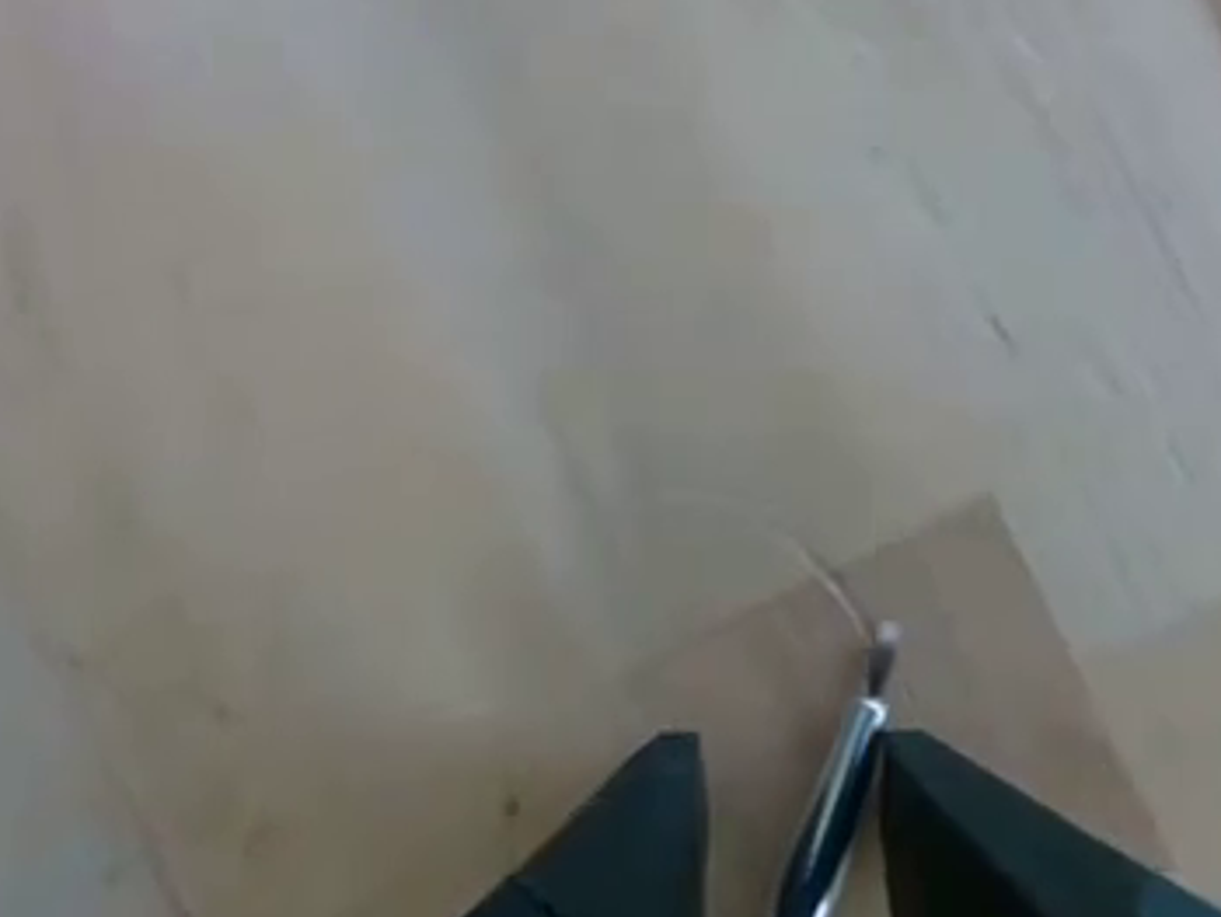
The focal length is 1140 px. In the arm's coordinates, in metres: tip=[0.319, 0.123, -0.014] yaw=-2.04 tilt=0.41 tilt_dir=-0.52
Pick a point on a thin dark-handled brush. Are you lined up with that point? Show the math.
Thin dark-handled brush: at (818, 835)
Where the gripper would land: (811, 787)
Gap right in the picture ≈ 0.000 m
Gap up in the picture ≈ -0.004 m
Picture right, in the arm's axes = (cos(yaw), sin(yaw)) = (cos(-2.04), sin(-2.04)) = (-0.452, -0.892)
Picture up, in the arm's axes = (-sin(yaw), cos(yaw)) = (0.892, -0.452)
Move = gap right * picture right + gap up * picture up = 0.000 * (-0.452, -0.892) + (-0.004) * (0.892, -0.452) = (-0.004, 0.002) m
New position = tip + move = (0.319, 0.123) + (-0.004, 0.002) = (0.315, 0.125) m
Distance to move = sqrt((-0.004)^2 + 0.002^2) = 0.004 m
Lined up (within 0.02 m)? 0.004 < 0.02, so yes
